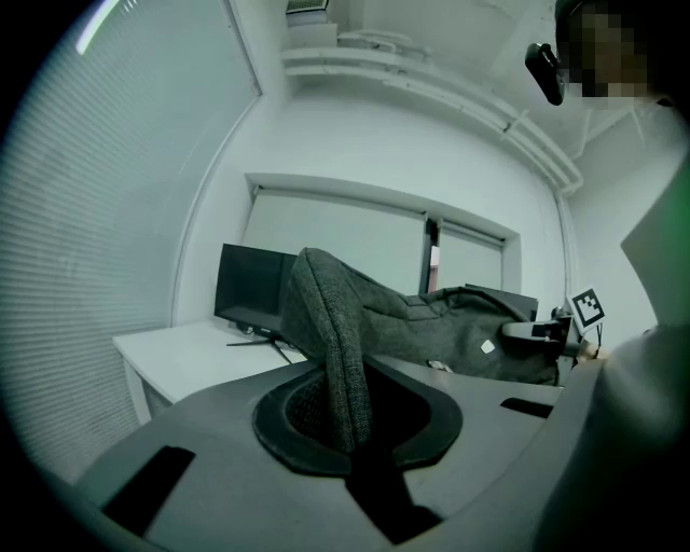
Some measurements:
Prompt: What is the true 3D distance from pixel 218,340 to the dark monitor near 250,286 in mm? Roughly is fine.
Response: 320 millimetres

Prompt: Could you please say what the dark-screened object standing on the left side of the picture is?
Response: A computer monitor.

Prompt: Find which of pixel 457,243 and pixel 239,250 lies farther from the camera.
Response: pixel 457,243

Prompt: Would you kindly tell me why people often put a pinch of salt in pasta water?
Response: It seasons the pasta as it cooks, giving it more flavour.

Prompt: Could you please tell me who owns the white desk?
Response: The photo can't show that.

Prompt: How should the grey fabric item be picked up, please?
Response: Grip a fold of the fabric firmly and lift it slowly so it doesn't snag.

